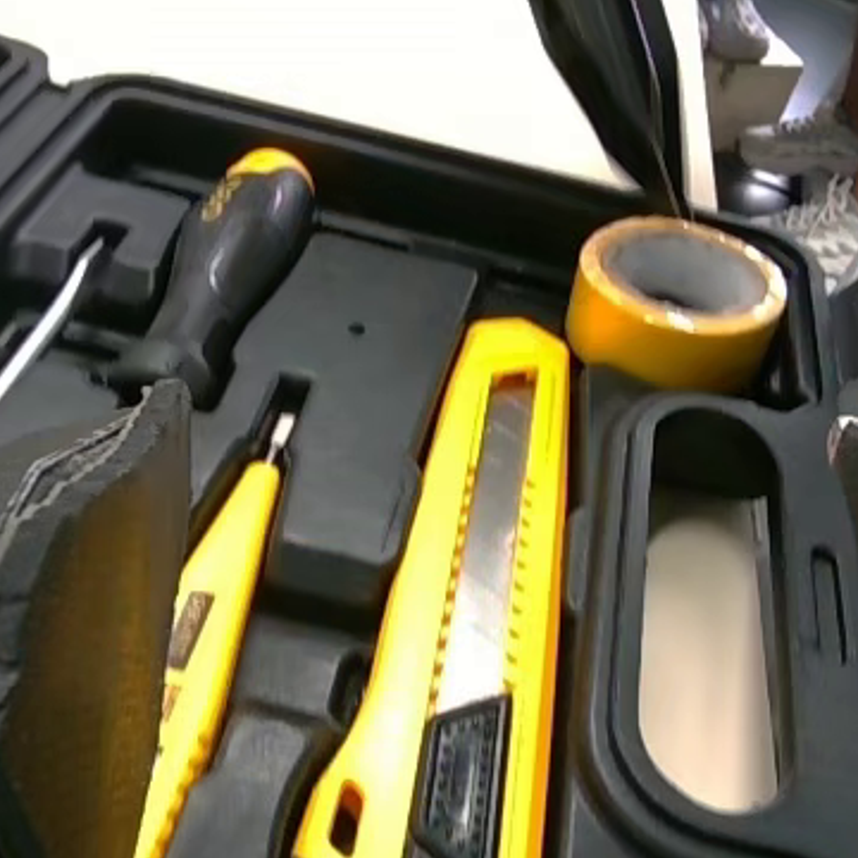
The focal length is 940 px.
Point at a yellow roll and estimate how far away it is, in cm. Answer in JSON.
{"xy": [675, 306], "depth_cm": 22.3}
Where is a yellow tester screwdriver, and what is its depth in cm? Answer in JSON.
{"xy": [415, 854], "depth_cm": 13.4}
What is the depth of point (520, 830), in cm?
14.0
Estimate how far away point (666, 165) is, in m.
0.227
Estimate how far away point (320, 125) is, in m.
0.236
